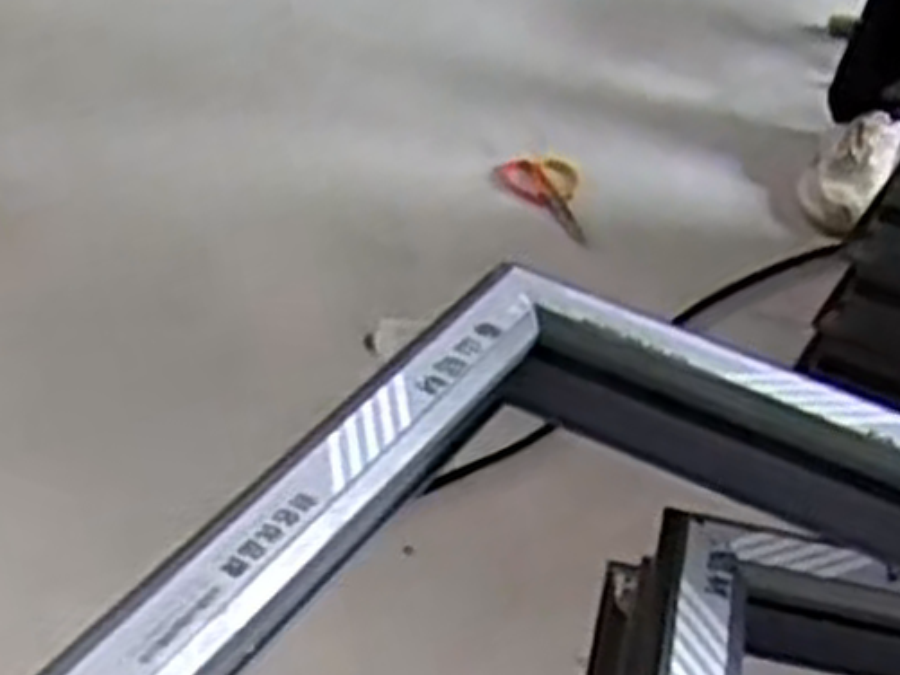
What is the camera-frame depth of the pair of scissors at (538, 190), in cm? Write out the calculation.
Edge pixels: (492, 170), (587, 239)
Actual size across the line of sight: about 14.7 cm
Size in the image = sqrt((587 - 492)^2 + (239 - 170)^2) = 117 px
Focal length: about 1430 px
Distance = focal length * actual size / size in the image = 1430 * 14.7 / 117 = 179.7 cm
